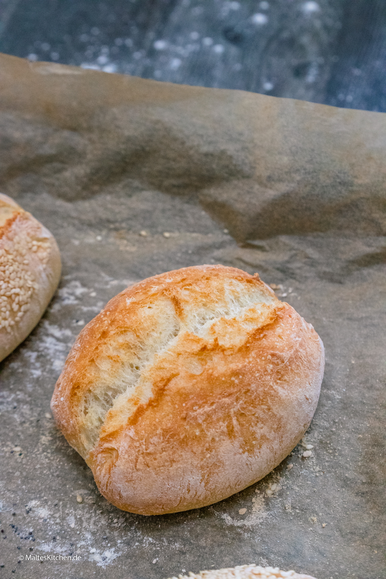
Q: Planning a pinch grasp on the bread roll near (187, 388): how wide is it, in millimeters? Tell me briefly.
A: In reality, the bread roll near (187, 388) is 93 mm wide.
